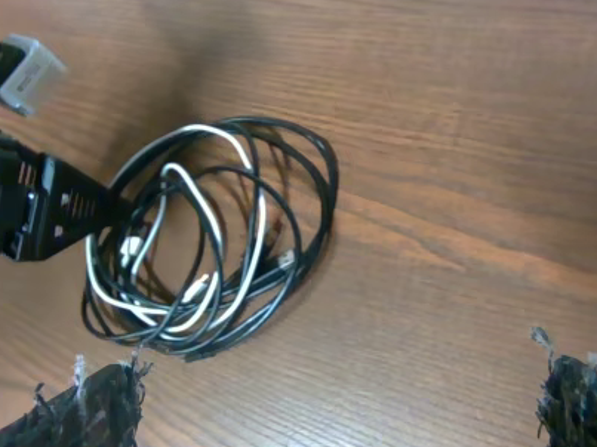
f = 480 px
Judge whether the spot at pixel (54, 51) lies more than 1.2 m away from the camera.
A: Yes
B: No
B

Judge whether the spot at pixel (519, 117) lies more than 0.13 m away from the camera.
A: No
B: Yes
B

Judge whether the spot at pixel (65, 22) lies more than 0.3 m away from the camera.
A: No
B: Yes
B

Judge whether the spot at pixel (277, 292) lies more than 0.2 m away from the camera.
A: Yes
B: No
A

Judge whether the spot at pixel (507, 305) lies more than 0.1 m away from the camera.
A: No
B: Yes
B

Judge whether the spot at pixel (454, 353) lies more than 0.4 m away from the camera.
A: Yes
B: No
B

